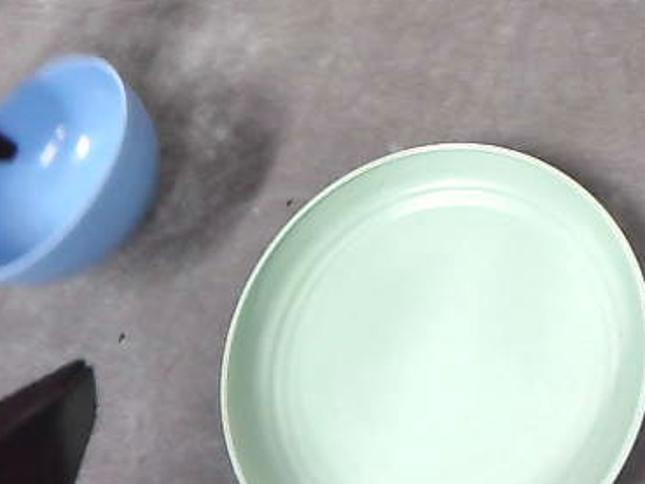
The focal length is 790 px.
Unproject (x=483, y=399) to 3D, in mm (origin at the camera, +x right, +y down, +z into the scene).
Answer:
(70, 68, 343)

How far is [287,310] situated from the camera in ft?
1.30

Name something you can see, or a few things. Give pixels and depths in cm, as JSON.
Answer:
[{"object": "blue bowl", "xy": [49, 170], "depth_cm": 50.0}, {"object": "green plate", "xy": [436, 364], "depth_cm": 35.8}]

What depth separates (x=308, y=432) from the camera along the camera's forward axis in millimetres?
372

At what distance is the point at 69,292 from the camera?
0.50m

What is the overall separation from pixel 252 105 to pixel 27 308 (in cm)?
18.7

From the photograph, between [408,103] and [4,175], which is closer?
[408,103]

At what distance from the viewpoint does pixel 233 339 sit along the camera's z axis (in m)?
0.38

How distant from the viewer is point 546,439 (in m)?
0.33

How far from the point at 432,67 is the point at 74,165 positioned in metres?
0.23

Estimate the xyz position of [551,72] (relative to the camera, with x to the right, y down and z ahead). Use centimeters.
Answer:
(11.9, -8.8, 39.9)

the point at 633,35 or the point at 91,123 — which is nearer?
the point at 633,35

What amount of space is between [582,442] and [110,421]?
0.823ft

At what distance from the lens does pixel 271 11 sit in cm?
52.1

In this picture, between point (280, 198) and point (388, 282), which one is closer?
point (388, 282)

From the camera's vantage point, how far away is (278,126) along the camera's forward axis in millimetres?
473

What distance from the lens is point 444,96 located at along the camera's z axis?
0.42 meters

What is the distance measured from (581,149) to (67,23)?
0.43 meters
